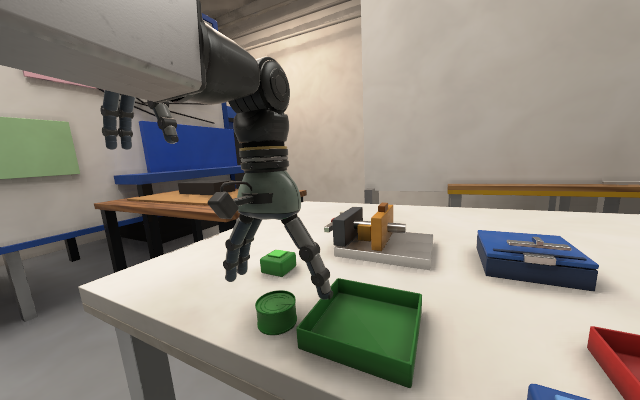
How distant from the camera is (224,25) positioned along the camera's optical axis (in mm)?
4464

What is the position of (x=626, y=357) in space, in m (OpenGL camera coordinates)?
(0.320, -0.164, -0.253)

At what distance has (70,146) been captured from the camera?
1.643 meters

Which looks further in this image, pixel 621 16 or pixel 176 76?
pixel 621 16

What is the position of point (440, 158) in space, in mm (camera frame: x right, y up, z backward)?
(803, 277, -1618)

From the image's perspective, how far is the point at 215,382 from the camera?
1.100 m

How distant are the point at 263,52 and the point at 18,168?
4043 millimetres

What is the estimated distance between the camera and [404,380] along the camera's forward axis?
0.236 meters

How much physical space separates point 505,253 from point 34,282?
3.457m

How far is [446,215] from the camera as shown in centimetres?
84.7

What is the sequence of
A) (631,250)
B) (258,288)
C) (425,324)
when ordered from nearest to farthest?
(425,324)
(258,288)
(631,250)

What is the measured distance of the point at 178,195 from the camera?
169.7cm

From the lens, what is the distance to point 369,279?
44.5cm

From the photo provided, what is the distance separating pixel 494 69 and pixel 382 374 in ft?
5.811

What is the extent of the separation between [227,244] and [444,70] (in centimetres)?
172.6

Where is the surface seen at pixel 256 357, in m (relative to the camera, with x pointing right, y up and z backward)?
(-0.074, -0.184, -0.283)

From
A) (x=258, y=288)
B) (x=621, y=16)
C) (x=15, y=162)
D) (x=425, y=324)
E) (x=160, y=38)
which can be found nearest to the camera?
(x=160, y=38)

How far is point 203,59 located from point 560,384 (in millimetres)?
431

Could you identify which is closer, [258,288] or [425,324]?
[425,324]

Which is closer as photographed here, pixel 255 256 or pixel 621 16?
pixel 255 256

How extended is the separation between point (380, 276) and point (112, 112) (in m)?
0.542

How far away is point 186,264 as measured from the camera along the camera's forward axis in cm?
55.4

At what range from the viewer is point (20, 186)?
4.832 ft
